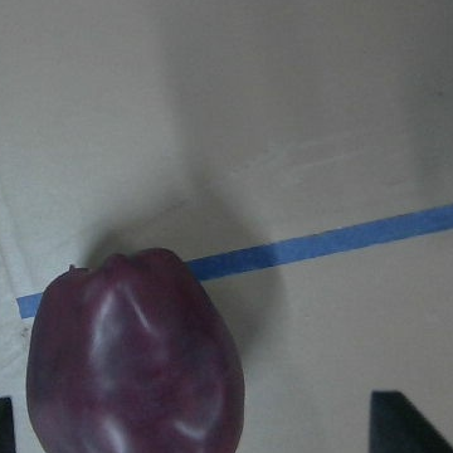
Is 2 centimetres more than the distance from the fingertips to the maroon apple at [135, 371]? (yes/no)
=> no
